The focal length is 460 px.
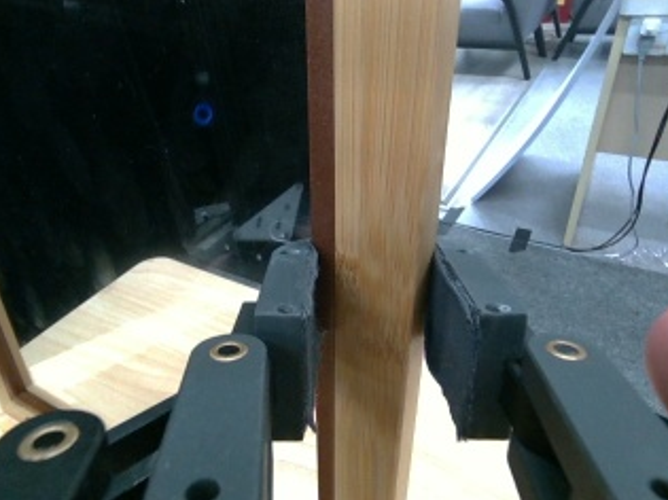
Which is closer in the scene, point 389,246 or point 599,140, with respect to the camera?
point 389,246

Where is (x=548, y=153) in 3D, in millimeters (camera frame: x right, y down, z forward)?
(925, -416, 1982)

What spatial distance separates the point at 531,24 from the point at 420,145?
10.024 ft

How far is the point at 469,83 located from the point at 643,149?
172.7 cm

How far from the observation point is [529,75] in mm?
2752

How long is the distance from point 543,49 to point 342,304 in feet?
11.200

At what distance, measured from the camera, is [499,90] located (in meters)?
2.629

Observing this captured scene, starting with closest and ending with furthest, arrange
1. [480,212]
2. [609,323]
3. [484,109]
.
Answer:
1. [609,323]
2. [480,212]
3. [484,109]

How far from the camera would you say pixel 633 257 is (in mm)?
1402

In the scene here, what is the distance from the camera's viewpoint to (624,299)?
1264 mm

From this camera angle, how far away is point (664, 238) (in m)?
1.453

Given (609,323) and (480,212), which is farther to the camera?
(480,212)

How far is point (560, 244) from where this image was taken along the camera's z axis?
1.478 meters

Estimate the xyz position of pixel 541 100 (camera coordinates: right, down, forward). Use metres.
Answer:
(1.100, -0.792, 2.428)

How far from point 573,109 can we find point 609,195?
2.838ft

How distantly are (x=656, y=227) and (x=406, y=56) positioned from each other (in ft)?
5.789

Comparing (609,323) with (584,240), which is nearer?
(609,323)

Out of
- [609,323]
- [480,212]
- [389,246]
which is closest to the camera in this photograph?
[389,246]

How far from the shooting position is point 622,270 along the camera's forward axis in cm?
136.1

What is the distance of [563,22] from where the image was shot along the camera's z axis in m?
2.881

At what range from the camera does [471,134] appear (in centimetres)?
218.9

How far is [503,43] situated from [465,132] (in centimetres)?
83.4

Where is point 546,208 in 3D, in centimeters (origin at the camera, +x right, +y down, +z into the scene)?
(76.3, -14.9, 165.3)
